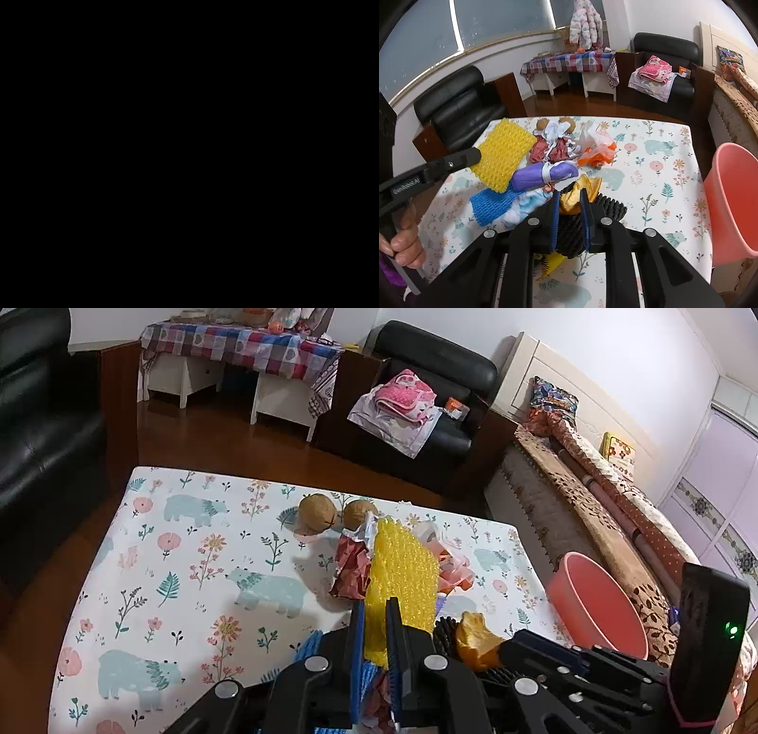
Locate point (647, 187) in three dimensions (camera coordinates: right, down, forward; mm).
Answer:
(110, 44, 180)

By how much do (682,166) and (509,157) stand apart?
25.2 centimetres

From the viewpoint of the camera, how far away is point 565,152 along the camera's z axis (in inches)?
8.52

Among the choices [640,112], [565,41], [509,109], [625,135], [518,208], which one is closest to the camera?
[518,208]

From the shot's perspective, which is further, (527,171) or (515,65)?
(515,65)

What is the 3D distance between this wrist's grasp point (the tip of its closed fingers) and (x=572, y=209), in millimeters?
14

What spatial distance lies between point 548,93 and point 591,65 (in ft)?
2.943

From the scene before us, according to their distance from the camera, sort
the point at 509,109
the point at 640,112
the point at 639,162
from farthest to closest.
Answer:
the point at 640,112, the point at 509,109, the point at 639,162

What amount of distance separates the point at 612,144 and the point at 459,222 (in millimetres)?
283

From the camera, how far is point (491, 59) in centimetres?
128.7

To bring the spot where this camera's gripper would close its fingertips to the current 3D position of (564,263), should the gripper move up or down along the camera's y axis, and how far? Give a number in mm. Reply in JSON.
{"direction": "down", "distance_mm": 82}

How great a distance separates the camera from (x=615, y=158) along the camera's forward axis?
0.751ft

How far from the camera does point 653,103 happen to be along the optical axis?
107.8 cm

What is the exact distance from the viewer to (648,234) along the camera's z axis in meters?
0.062

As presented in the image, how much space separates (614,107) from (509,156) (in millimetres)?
1377

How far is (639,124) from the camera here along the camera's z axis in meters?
0.264

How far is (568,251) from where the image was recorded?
104 mm

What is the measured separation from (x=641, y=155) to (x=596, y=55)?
1330 mm

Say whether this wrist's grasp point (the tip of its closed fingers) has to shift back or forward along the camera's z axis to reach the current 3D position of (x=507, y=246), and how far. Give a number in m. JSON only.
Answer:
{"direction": "back", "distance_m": 0.067}

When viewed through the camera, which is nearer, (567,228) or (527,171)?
(567,228)

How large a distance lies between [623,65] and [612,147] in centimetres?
121.0

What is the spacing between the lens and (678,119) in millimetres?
1002

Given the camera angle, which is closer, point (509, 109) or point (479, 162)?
point (479, 162)

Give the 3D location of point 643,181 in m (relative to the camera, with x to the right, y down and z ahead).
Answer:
(0.107, 0.037, 0.187)

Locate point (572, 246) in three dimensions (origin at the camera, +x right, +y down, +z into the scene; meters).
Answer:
(0.003, 0.076, 0.107)

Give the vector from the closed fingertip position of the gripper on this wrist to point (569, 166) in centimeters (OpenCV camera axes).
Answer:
(-0.1, -2.3, 6.0)

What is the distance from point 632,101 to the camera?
1220 mm
